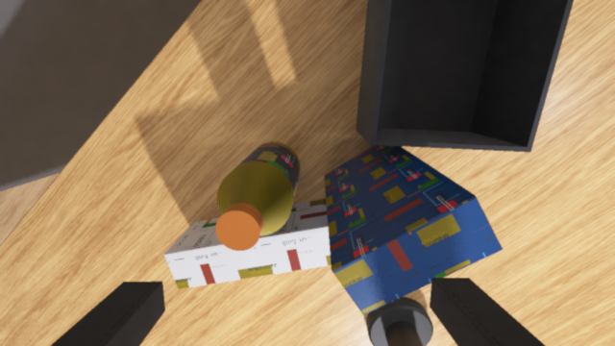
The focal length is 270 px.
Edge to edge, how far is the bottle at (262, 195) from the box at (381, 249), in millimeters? 30
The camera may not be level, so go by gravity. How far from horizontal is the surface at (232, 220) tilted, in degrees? 0
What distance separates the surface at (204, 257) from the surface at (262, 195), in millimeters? 136
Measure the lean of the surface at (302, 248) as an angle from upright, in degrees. 90
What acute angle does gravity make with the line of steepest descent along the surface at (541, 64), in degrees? 0
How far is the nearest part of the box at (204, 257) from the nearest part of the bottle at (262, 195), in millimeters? 21
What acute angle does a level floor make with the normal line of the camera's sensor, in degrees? 73
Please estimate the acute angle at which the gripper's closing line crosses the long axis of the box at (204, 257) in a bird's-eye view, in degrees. 12
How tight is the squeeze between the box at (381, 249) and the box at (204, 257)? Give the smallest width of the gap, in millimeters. 7
